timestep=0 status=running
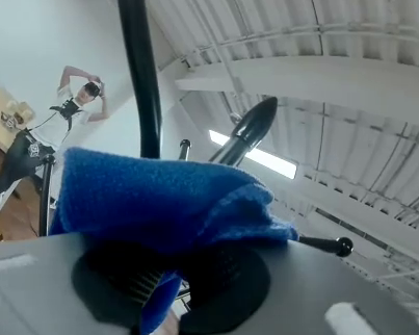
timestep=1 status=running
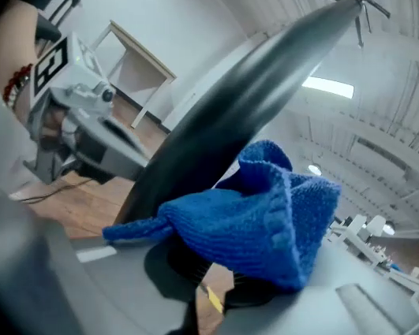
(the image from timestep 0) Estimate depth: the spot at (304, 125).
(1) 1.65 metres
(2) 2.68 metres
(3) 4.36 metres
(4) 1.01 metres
(1) 1.65 metres
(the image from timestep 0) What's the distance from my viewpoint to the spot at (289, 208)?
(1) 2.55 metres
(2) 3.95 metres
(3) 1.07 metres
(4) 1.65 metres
(2) 3.95 metres
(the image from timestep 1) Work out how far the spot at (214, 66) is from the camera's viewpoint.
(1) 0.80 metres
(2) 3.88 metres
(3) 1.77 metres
(3) 1.77 metres
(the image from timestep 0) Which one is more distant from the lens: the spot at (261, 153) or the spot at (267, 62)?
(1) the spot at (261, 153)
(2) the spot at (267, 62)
(1) the spot at (261, 153)
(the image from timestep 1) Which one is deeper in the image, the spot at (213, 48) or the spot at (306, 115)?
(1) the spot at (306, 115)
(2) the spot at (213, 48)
(1) the spot at (306, 115)
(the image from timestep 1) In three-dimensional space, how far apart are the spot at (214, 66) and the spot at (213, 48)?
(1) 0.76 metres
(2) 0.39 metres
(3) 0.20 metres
(2) 0.39 metres
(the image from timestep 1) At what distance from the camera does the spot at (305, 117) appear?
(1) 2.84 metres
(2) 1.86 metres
(1) 2.84 metres
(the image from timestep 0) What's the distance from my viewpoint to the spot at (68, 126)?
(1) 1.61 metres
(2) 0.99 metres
(1) 1.61 metres
